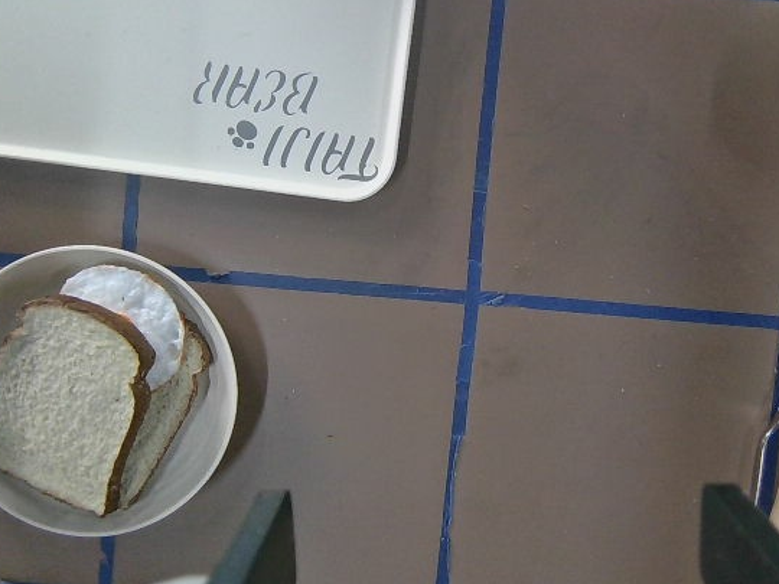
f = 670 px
Q: Are my fingertips within 280 millimetres of the plate at 33,276?
A: no
Q: Are my fingertips within 270 millimetres of the fried egg?
A: no
Q: Are my fingertips within 700 millimetres of the bread at 67,397?
A: yes
